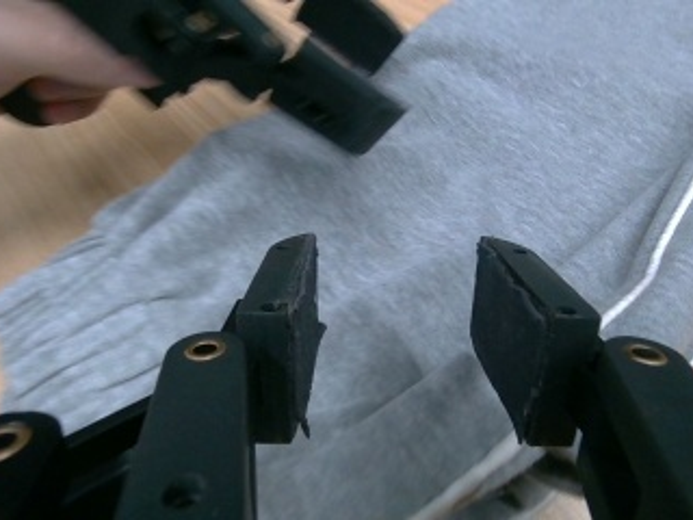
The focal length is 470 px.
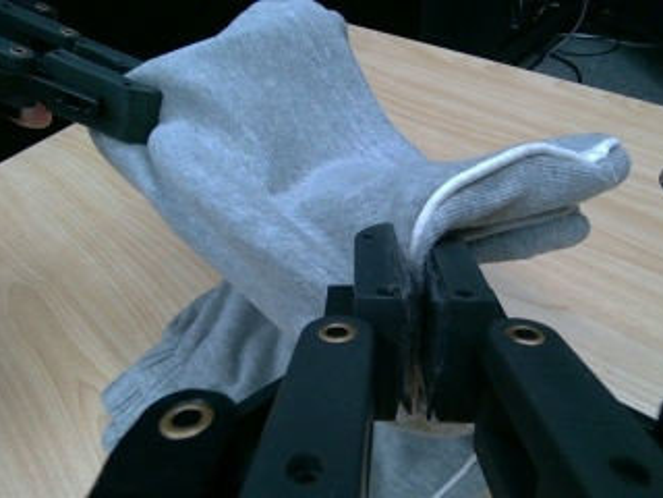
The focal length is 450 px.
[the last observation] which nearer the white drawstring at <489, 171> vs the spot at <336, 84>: The white drawstring at <489, 171>.
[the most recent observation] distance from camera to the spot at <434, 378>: 79 mm.
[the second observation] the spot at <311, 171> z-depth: 182 mm.
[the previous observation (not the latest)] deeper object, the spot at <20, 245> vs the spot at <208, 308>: The spot at <20, 245>.
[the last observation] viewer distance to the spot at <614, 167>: 95 mm.
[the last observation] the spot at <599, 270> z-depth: 269 mm.
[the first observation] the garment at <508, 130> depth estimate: 207 mm.
